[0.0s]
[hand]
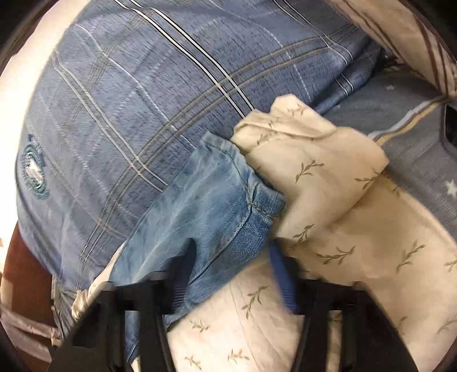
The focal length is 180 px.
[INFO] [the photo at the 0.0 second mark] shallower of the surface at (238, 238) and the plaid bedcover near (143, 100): The surface at (238, 238).
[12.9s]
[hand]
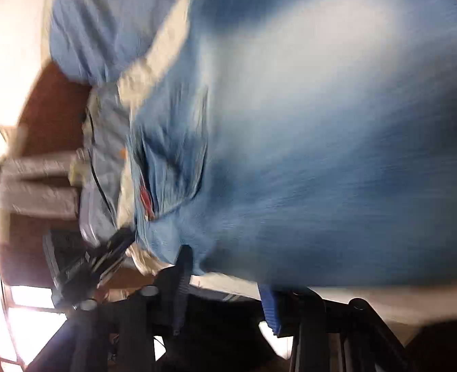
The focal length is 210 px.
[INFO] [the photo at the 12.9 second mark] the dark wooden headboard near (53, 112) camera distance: 48 cm.
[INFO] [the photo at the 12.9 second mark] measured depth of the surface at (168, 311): 7 cm.
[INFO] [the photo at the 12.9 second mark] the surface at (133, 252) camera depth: 30 cm.
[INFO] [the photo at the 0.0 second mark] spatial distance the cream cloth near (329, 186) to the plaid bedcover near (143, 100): 19 cm.
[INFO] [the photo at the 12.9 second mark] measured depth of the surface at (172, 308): 7 cm.
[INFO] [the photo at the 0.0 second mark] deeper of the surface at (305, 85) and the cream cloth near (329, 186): The surface at (305, 85).
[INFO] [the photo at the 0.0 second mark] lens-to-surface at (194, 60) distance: 13 cm.
